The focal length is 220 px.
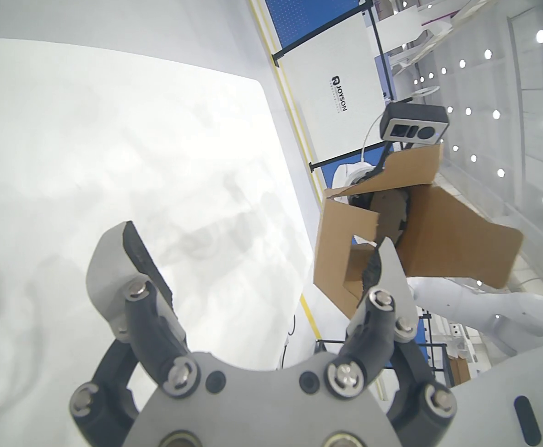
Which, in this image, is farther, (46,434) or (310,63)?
(310,63)

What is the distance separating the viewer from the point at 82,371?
166 mm

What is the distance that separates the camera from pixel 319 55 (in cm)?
252.9

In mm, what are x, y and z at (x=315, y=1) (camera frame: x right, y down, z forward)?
(484, -2448, 2312)

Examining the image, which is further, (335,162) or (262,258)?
(335,162)

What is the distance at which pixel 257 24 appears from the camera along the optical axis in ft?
7.980

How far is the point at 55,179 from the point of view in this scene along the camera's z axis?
176 mm

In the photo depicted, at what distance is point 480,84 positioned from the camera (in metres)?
4.092

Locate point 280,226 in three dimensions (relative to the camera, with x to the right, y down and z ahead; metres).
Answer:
(0.025, 0.009, 0.594)

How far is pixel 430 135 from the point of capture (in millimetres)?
248

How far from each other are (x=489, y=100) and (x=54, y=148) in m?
6.333

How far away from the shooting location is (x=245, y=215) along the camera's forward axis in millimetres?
445

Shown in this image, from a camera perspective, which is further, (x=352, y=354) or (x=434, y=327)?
(x=434, y=327)

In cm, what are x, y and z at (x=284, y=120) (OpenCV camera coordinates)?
(14.8, -122.0, 259.9)

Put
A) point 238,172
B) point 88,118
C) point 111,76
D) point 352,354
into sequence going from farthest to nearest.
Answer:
1. point 238,172
2. point 111,76
3. point 88,118
4. point 352,354

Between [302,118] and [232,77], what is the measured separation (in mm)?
2695

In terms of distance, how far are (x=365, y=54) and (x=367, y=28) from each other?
26.4 cm

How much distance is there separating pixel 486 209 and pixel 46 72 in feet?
21.466

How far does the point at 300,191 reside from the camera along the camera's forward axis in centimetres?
264.8

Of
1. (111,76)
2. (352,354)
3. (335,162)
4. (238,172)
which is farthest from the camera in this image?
(335,162)

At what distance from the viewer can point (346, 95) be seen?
8.536 ft

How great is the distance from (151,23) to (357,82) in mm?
2223

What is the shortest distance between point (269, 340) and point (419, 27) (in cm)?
534.0
